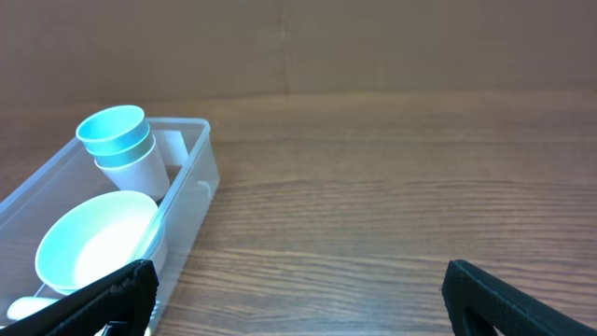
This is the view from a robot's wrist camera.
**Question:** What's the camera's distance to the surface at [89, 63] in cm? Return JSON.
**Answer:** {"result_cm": 64.2}

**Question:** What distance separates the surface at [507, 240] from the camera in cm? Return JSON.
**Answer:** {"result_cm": 33.7}

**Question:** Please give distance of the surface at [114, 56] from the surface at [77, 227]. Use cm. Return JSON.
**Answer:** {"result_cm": 42.9}

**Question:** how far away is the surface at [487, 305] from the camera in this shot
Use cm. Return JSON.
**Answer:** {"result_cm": 7.4}

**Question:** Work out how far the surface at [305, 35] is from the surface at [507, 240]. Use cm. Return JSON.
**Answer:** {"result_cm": 44.8}

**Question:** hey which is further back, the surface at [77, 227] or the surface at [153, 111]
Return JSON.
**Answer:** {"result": "surface at [153, 111]"}

